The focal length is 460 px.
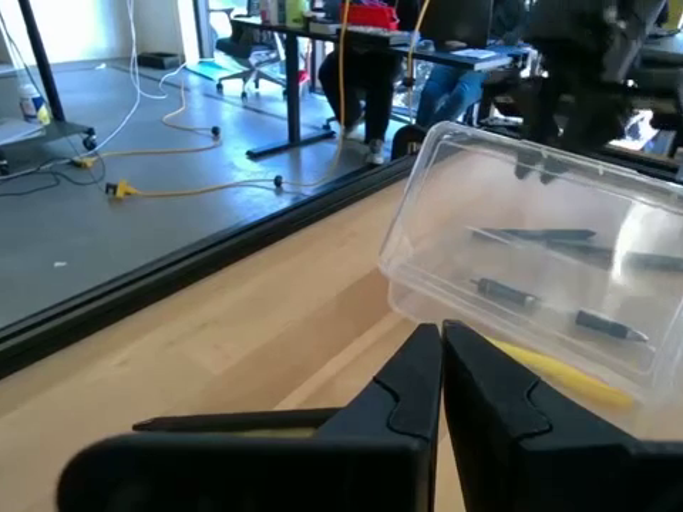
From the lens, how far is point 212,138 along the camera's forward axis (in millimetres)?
3059

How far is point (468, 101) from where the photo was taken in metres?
2.213

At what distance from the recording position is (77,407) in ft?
0.930

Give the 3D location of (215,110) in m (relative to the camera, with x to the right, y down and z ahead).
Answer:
(-0.931, -1.089, 3.548)

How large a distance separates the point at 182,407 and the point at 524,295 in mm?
219

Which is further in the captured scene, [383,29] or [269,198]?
[269,198]

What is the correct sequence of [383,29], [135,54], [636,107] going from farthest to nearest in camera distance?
1. [135,54]
2. [383,29]
3. [636,107]

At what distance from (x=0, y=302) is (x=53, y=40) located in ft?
10.769

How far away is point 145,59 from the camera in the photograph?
4.354 m

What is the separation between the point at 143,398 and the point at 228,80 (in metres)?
4.235

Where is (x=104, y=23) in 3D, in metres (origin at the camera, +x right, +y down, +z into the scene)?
(-2.046, -2.022, 4.206)

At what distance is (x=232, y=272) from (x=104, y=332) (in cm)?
10.7

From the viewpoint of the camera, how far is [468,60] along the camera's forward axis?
1732 millimetres

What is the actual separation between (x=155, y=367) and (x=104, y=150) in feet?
9.431

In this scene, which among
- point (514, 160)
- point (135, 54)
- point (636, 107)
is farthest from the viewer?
point (135, 54)

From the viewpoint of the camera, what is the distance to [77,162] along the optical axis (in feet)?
8.627

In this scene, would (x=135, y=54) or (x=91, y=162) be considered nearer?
(x=91, y=162)

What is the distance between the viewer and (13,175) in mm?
2465

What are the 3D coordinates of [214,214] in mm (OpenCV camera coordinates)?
(-586, -195, 2212)

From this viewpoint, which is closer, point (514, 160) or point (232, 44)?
point (514, 160)

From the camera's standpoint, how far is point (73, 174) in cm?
250.9

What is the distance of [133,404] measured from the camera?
28.6 cm

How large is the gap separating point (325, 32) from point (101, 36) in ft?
10.055
